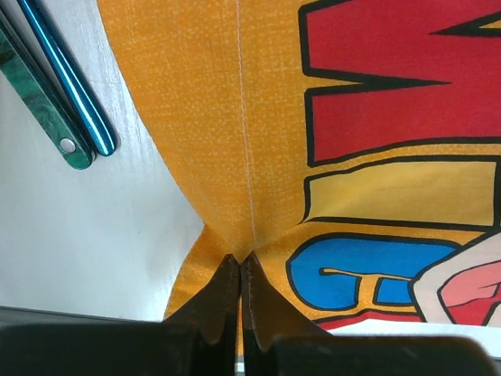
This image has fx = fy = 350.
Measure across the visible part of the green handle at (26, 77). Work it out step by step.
Actual span ≈ 1.3 cm
Edge pixels: (14, 87), (40, 68)
Span in pixels = sqrt((40 - 14)^2 + (87 - 68)^2) = 32 px
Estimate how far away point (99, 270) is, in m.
0.19
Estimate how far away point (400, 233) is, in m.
0.15
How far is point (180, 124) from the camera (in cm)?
13.6
